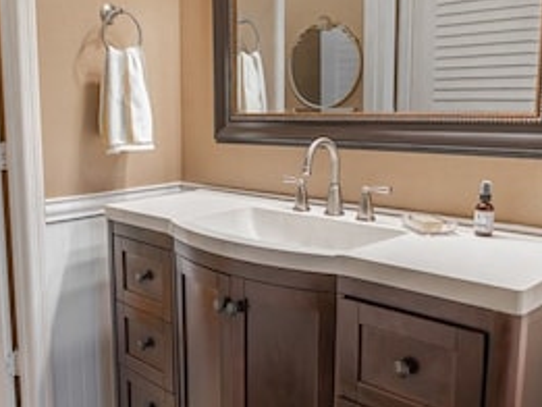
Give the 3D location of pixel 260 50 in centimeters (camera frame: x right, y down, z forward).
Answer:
(-5, -53, 217)

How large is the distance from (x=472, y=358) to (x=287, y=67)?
3.89 feet

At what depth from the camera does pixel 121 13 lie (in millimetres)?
2130

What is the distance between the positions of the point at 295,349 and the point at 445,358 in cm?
35

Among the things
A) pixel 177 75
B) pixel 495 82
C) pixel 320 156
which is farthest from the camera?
pixel 177 75

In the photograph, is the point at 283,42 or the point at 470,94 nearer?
the point at 470,94

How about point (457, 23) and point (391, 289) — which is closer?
point (391, 289)

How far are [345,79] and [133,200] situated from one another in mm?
869

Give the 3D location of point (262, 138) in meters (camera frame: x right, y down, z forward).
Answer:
(-0.04, -0.23, 2.19)

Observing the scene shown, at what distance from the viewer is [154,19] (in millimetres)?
2298

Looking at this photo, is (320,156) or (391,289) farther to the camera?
(320,156)

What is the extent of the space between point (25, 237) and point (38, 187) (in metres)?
0.17

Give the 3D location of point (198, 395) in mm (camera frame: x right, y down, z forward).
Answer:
(-217, 552, 1760)

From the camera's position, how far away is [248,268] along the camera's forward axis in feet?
5.01

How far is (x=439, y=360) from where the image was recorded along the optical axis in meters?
1.29

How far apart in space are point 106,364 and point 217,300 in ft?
2.89

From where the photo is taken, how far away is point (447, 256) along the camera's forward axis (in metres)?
1.41

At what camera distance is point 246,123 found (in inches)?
87.9

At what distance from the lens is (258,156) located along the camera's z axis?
2.23 m

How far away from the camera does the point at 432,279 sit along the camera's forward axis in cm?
127

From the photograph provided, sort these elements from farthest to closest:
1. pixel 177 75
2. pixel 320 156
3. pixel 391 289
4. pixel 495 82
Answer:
pixel 177 75, pixel 320 156, pixel 495 82, pixel 391 289

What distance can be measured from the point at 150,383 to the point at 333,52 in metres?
1.19

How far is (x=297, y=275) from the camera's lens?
4.77ft
